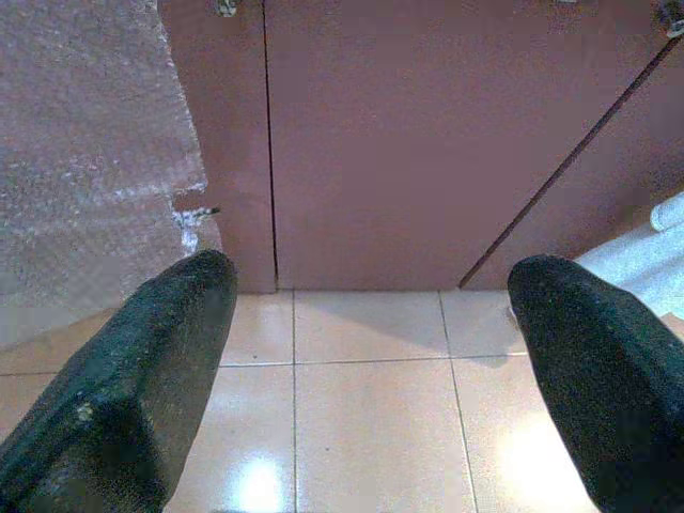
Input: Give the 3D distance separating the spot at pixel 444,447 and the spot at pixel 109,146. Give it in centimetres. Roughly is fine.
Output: 69 centimetres
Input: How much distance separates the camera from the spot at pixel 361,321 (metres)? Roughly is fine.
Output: 0.84 metres
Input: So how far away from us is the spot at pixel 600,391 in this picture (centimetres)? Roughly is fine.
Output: 7 centimetres
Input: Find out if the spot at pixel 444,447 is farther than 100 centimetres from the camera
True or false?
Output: False
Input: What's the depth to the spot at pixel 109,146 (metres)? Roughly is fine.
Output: 0.34 metres
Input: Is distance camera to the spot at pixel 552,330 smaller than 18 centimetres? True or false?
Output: True
